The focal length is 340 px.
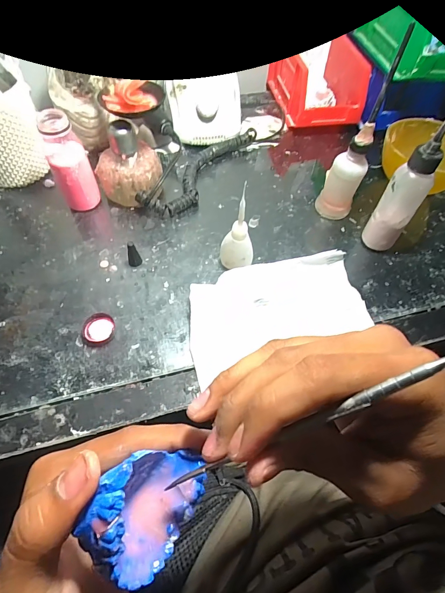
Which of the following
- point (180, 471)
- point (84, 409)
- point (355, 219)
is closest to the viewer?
point (180, 471)

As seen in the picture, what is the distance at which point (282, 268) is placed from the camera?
36.3 centimetres

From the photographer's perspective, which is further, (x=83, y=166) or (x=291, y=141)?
(x=291, y=141)

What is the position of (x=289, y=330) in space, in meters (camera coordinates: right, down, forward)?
(0.069, 0.035, 0.351)

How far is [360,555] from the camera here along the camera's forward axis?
0.794 feet

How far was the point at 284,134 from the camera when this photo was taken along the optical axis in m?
0.516

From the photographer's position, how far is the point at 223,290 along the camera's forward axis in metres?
0.338

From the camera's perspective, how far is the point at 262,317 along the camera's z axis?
348 mm

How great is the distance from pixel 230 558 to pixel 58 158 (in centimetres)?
40.2

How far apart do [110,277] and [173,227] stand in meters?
0.099

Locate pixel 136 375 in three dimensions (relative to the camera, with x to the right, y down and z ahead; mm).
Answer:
(-80, 74, 312)

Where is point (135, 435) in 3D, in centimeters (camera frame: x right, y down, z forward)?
(-4.6, 7.4, 17.9)

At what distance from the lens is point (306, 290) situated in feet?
1.184

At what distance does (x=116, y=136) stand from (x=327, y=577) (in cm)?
43.6

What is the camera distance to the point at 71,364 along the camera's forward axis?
312 millimetres

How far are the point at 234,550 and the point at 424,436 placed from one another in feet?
0.643

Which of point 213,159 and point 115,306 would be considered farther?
point 213,159

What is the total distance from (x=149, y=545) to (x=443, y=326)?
340 millimetres

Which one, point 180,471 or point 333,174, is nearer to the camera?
point 180,471

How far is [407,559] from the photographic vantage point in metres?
0.229

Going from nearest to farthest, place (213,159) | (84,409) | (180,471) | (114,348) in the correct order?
1. (180,471)
2. (84,409)
3. (114,348)
4. (213,159)

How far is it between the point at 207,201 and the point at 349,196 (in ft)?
0.575

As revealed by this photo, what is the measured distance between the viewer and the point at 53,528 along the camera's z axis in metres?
0.127
